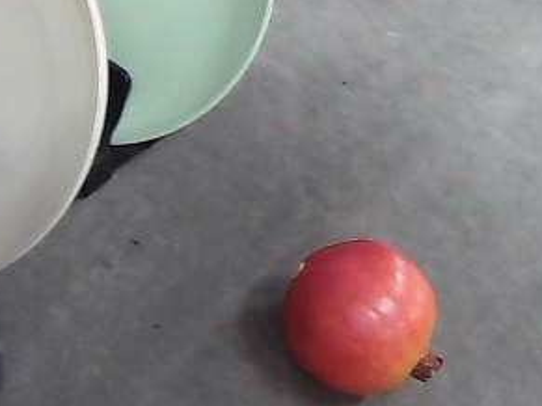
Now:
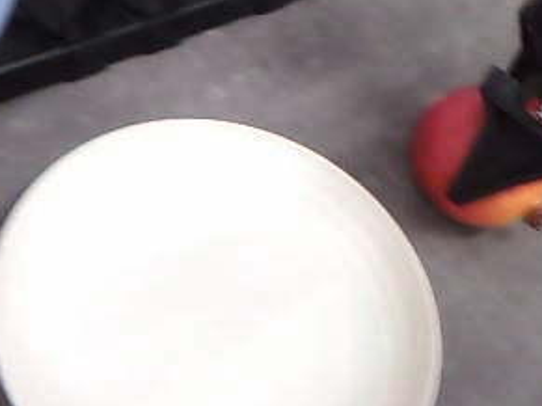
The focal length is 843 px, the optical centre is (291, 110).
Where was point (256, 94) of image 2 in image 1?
[103, 299]
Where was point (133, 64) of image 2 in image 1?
out of view
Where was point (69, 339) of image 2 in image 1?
out of view
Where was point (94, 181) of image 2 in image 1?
out of view
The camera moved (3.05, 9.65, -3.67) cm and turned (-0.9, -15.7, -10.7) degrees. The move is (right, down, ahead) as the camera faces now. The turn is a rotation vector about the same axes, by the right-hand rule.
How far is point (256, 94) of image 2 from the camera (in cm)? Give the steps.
In image 1: (103, 299)
Lens distortion: small
With the camera's turn undone = (103, 299) rotated by (0.9, 15.7, 10.7) degrees = (307, 264)
Parallax in y = 264 − 94 = 170 px
Pixels from centre = 264 − 110 = 154 px
Depth = (focal length × move down − pixels from centre × move ahead) ÷ parallax = (843 × 9.65 − 154 × (-3.67)) ÷ 170 = (8134.95 − (-565.18)) ÷ 170 = 8700.13 ÷ 170 = 51.2 cm
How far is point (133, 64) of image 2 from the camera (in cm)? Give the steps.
In image 1: out of view, so can't triangulate
Depth by eye ≈ 49.7 cm
